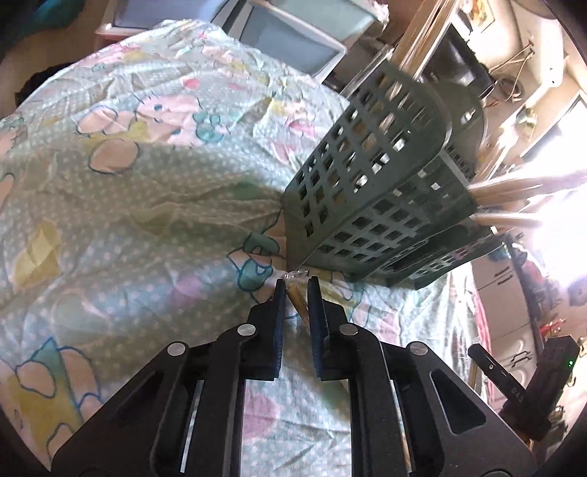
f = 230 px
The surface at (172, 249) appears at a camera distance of 99 mm.
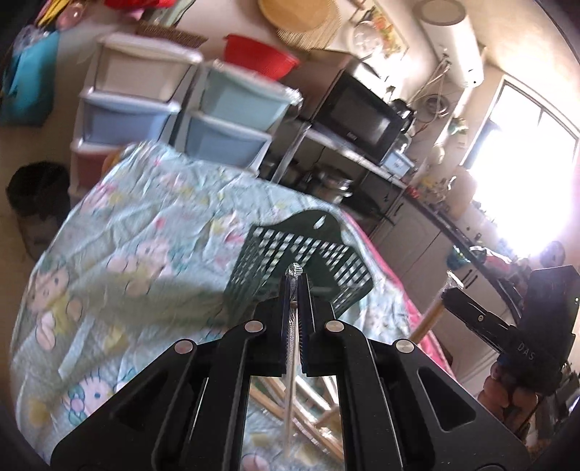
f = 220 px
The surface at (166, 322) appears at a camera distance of 215 mm.
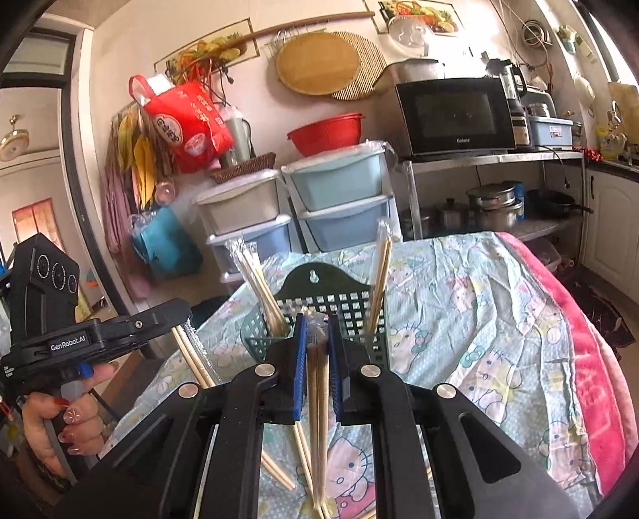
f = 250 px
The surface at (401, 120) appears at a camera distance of 707 mm.
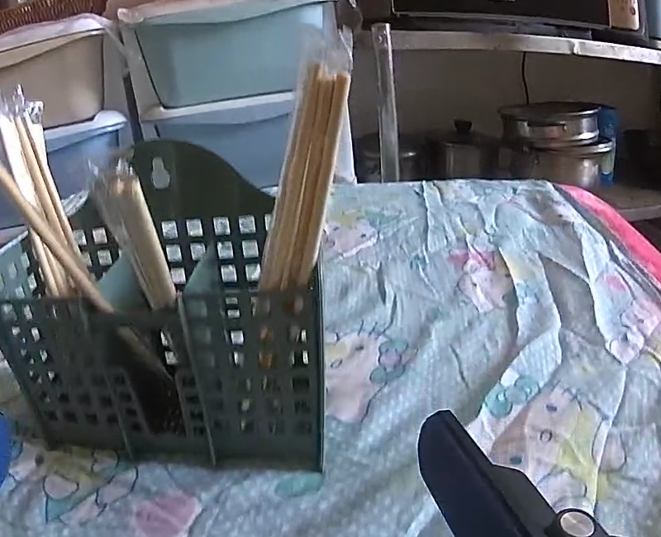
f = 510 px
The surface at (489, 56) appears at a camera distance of 1171 mm.
